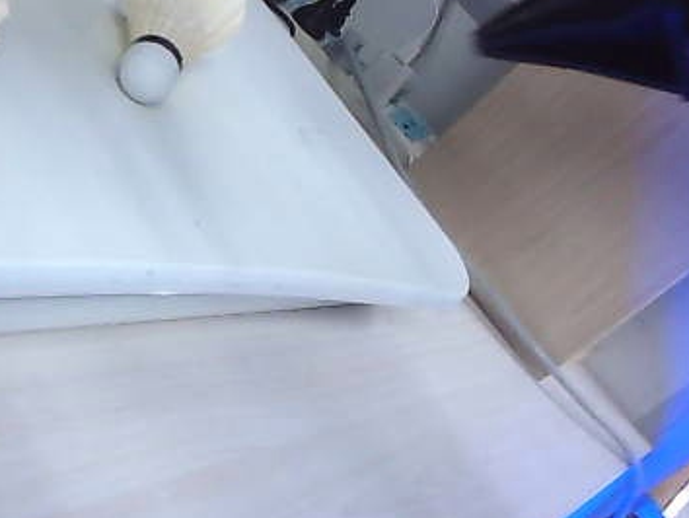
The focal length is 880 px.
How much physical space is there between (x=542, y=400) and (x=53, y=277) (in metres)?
0.500

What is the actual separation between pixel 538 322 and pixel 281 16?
334 millimetres

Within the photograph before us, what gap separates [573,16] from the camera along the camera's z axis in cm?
34.6

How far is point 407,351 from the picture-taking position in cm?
58.5

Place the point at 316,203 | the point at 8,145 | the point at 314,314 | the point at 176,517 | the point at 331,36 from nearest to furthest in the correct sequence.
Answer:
1. the point at 8,145
2. the point at 176,517
3. the point at 316,203
4. the point at 314,314
5. the point at 331,36

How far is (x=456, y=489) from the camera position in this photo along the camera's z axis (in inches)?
19.99

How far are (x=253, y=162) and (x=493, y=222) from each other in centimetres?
32.2

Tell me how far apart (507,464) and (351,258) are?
204 millimetres

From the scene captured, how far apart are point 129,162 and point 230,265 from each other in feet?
0.196

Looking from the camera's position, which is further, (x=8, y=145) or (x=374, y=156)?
(x=374, y=156)

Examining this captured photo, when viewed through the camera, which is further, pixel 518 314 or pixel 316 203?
pixel 518 314

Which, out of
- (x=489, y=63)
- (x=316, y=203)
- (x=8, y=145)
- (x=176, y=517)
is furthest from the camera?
(x=489, y=63)

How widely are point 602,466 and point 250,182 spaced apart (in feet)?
1.348

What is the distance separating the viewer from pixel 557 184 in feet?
2.297

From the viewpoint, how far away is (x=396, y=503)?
0.453m

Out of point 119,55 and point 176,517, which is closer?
point 176,517

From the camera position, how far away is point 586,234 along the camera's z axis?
27.55 inches

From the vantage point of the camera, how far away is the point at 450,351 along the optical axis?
0.637 metres

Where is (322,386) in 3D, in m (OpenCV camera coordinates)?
(-0.012, 0.068, 0.476)

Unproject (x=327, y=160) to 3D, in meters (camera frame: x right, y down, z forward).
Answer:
(-0.010, -0.059, 0.525)

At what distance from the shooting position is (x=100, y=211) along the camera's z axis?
12.54 inches

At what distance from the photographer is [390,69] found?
0.773m

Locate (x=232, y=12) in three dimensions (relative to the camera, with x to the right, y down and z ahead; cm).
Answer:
(-5.5, -12.1, 42.7)
